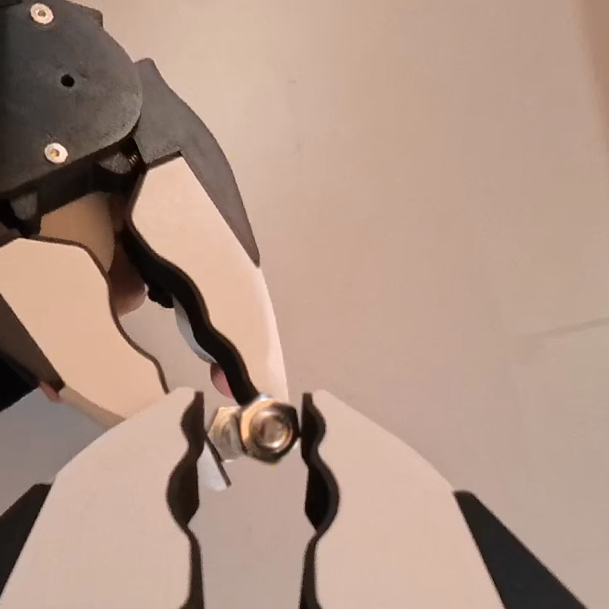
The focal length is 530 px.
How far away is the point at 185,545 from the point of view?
0.245ft

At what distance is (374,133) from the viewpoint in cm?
36.6

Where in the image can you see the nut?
(225,433)

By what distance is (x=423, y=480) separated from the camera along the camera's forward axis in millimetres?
95

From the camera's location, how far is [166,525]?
0.258 feet

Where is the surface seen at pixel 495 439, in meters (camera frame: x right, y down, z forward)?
(0.120, 0.090, 0.338)

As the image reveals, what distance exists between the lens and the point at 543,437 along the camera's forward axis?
35.2 centimetres

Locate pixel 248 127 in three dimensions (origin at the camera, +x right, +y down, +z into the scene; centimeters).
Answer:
(-3.5, -9.3, 33.3)

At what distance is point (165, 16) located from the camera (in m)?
0.33

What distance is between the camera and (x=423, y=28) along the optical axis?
0.40 metres

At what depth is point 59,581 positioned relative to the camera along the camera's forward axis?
66 mm
